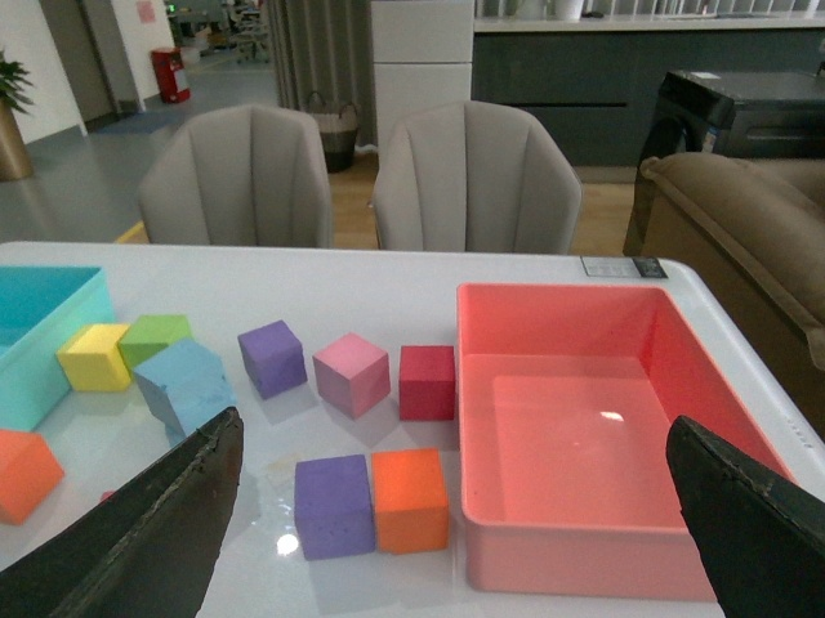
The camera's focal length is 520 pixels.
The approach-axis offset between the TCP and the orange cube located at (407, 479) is 9.0in.
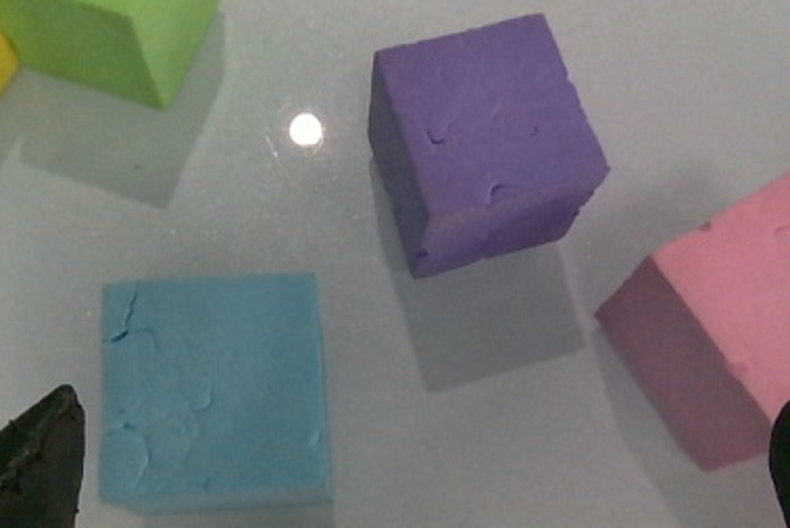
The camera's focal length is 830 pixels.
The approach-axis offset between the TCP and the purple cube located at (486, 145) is 5.9in.
